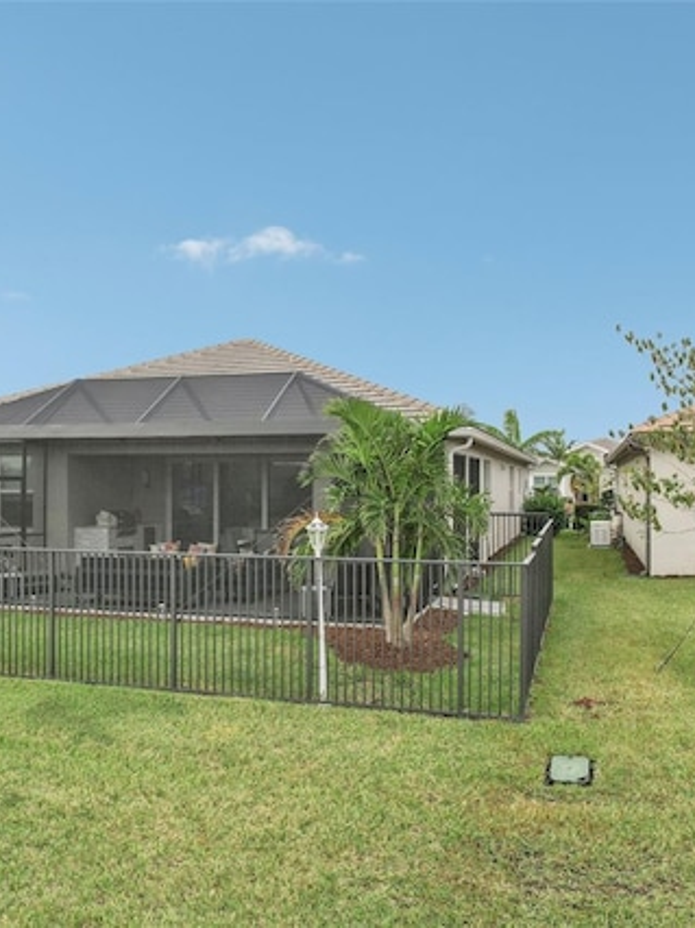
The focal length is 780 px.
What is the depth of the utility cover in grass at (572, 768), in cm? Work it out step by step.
Edges: (544, 770), (595, 771)
Physical size ≈ 34.1 cm
Apparent size = √((595 − 544)² + (771 − 770)²) = 51 px
Distance from the camera = focal length × physical size ÷ apparent size = 780 × 34.1 ÷ 51 = 521.5 cm
